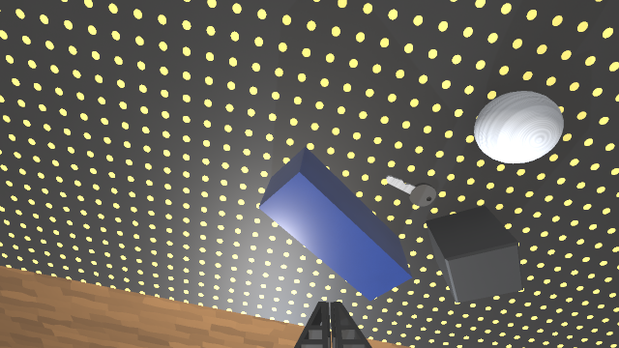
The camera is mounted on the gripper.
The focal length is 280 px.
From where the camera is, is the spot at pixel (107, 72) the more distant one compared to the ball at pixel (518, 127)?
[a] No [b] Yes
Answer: [b]
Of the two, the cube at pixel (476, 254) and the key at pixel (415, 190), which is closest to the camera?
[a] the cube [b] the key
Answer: [a]
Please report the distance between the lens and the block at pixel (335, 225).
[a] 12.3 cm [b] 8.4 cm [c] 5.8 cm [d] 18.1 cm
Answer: [d]
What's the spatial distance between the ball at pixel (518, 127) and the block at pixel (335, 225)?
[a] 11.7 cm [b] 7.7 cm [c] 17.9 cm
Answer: [a]
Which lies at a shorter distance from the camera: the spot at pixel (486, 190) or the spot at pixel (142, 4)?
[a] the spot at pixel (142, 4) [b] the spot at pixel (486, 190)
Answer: [a]
